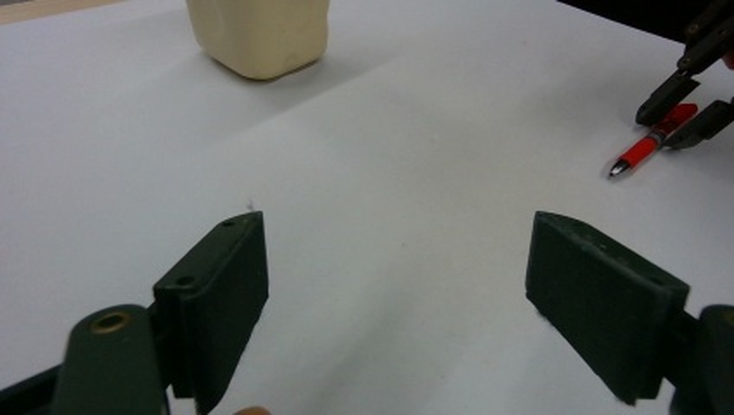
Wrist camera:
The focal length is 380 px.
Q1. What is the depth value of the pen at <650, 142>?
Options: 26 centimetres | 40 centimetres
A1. 26 centimetres

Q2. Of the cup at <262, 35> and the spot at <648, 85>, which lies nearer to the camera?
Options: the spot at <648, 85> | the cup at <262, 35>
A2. the cup at <262, 35>

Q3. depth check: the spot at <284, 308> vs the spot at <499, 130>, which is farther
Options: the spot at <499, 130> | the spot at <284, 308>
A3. the spot at <499, 130>

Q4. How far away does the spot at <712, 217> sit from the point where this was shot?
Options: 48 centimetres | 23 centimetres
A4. 23 centimetres

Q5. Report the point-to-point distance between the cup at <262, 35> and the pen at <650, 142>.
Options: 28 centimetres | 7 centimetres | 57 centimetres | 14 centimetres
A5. 28 centimetres

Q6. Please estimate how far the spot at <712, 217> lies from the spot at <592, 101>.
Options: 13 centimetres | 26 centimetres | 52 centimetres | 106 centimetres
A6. 13 centimetres

